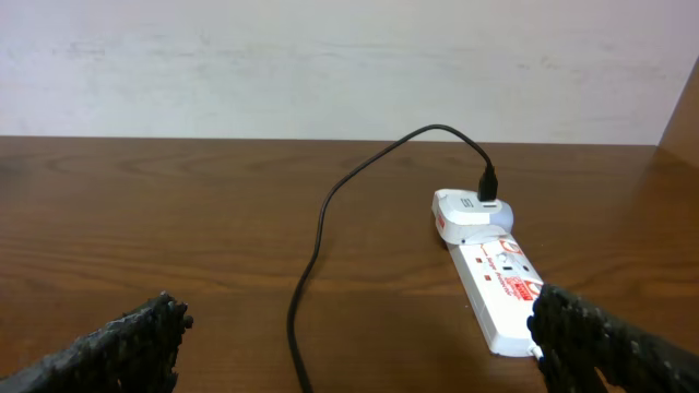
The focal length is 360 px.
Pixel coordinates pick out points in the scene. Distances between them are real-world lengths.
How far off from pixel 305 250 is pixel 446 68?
37.8 centimetres

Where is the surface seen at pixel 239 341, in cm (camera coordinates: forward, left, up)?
(27.4, 8.3, -11.3)

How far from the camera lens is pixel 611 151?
587 millimetres

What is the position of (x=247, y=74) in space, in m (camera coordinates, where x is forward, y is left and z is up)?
(0.559, 0.157, 0.190)

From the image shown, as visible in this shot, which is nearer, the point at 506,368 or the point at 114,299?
the point at 506,368

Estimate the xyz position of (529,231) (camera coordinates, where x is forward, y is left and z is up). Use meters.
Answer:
(0.397, -0.206, -0.042)

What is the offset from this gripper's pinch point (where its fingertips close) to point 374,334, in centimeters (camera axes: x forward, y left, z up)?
(18.5, -2.2, -7.6)

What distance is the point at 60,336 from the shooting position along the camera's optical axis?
274mm

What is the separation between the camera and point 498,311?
269mm

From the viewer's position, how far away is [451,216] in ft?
1.08

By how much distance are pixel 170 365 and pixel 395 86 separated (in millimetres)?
546

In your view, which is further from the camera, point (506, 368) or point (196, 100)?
point (196, 100)

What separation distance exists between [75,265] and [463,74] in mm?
565

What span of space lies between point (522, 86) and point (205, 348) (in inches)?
22.79

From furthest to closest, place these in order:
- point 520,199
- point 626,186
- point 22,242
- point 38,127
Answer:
point 38,127 → point 626,186 → point 520,199 → point 22,242

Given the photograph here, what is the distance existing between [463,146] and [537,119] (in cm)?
14.1

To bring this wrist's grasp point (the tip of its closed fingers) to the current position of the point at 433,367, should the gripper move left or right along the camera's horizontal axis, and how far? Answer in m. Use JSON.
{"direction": "right", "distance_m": 0.063}

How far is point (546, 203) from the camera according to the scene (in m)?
0.45

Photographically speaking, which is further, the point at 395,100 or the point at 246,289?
the point at 395,100

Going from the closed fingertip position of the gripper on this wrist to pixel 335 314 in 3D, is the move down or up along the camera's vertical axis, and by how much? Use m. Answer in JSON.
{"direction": "down", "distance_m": 0.066}

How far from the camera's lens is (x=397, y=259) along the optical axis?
0.36m

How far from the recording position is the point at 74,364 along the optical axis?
0.207 feet

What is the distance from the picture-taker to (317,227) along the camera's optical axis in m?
0.40

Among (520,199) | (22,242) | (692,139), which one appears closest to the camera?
(22,242)

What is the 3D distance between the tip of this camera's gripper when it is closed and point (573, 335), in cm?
5.3

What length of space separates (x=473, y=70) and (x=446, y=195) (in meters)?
0.30

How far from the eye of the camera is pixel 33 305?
301mm
